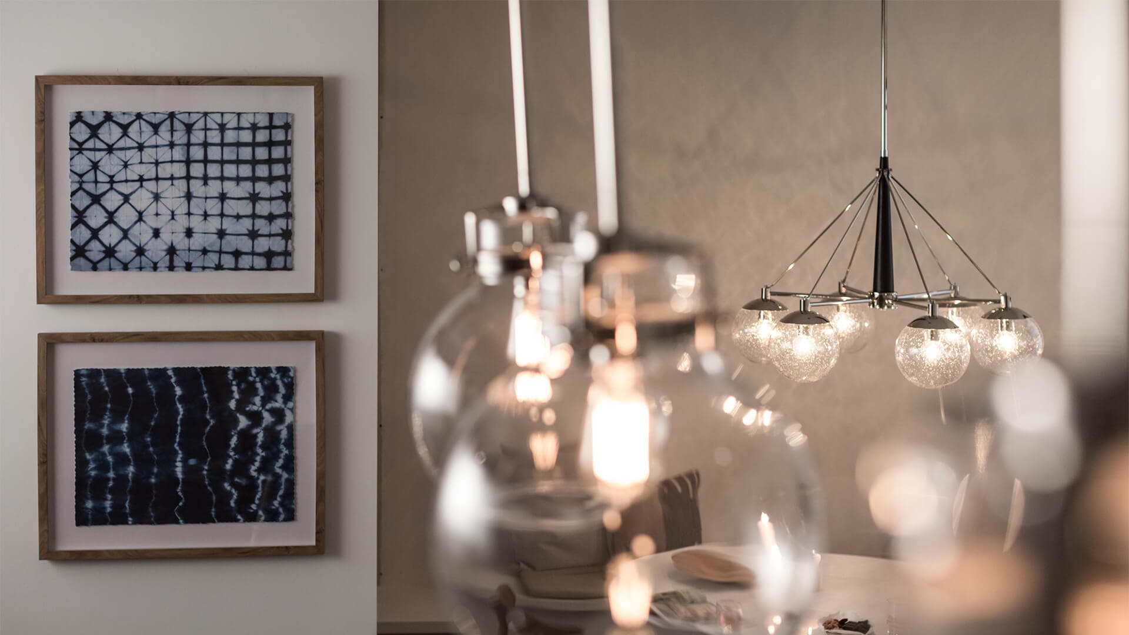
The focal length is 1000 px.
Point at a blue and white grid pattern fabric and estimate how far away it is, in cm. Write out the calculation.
Location: (181, 190)
Opposite edges: (70, 190), (289, 192)
Size in pixels = √((289 - 70)² + (192 - 190)²) = 219 px
Real size ≈ 53.0 cm
Depth = focal length · real size / size in pixels = 1000 · 53.0 / 219 = 242.0 cm
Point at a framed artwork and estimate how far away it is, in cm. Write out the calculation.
Location: (181, 444)
Opposite edges: (39, 448), (323, 440)
Size in pixels = √((323 - 39)² + (448 - 440)²) = 284 px
Real size ≈ 69.5 cm
Depth = focal length · real size / size in pixels = 1000 · 69.5 / 284 = 244.7 cm
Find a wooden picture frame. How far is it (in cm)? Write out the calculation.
Location: (161, 294)
Opposite edges: (35, 187), (324, 203)
Size in pixels = √((324 - 35)² + (203 - 187)²) = 289 px
Real size ≈ 69.5 cm
Depth = focal length · real size / size in pixels = 1000 · 69.5 / 289 = 240.5 cm
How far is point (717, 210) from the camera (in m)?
2.610
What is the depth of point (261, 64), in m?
2.429
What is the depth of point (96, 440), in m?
2.428
